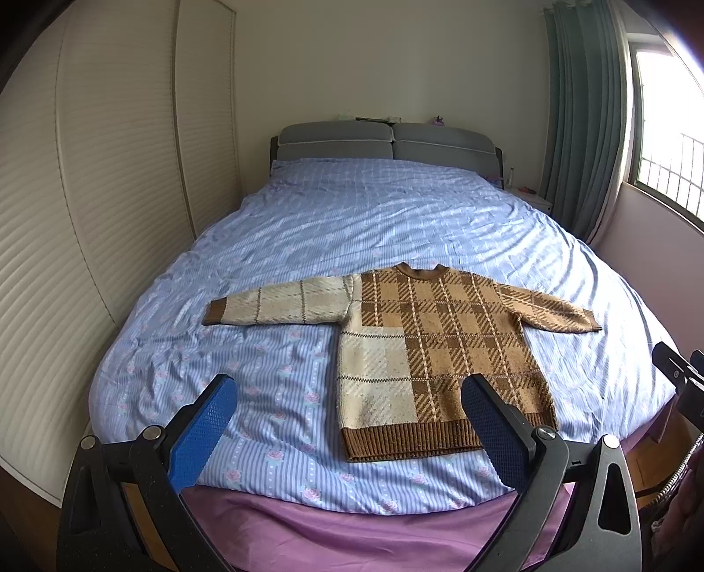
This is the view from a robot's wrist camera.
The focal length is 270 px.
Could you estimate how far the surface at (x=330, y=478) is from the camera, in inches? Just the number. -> 11.8
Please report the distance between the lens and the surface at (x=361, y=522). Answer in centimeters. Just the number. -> 26.4
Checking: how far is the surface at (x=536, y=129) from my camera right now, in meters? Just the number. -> 1.739
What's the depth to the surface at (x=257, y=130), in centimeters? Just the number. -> 198.9
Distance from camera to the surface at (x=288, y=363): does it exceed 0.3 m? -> Yes.
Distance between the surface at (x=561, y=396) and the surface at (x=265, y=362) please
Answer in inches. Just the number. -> 21.8
